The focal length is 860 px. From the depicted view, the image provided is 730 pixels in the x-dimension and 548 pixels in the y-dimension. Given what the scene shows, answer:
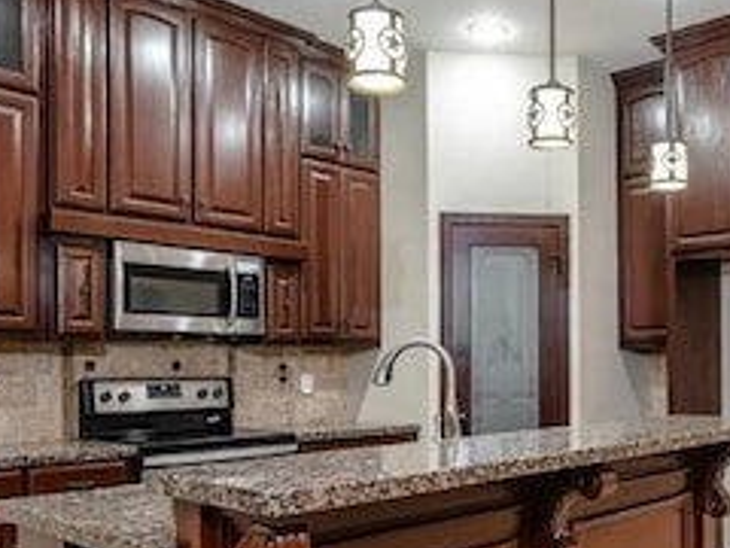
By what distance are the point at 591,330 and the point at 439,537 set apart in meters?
2.95

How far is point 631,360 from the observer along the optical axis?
16.4 ft

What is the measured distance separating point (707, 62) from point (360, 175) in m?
1.92

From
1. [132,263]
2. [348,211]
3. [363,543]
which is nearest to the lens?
[363,543]

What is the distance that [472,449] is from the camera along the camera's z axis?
82.5 inches

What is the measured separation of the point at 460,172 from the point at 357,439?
1.64 meters

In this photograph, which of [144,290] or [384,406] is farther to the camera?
[384,406]

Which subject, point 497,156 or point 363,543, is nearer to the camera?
point 363,543

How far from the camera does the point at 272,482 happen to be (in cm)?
156

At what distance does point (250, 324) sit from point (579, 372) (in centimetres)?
176

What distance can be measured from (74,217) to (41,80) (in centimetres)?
55

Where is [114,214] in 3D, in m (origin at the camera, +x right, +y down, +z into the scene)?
(-1.02, -0.23, 4.01)

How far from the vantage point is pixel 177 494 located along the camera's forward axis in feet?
5.31

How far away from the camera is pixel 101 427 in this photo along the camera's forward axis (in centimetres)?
418

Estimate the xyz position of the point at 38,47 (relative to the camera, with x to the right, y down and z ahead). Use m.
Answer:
(-1.25, -0.88, 3.91)

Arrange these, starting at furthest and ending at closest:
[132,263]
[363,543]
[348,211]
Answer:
[348,211] → [132,263] → [363,543]

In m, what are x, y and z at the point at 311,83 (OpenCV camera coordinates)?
(-0.23, -0.97, 4.75)

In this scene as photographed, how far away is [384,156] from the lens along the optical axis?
16.4 ft

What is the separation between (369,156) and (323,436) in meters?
1.58

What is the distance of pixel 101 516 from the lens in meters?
2.01

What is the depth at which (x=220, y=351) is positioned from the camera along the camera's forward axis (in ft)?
15.2

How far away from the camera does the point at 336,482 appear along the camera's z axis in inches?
60.2
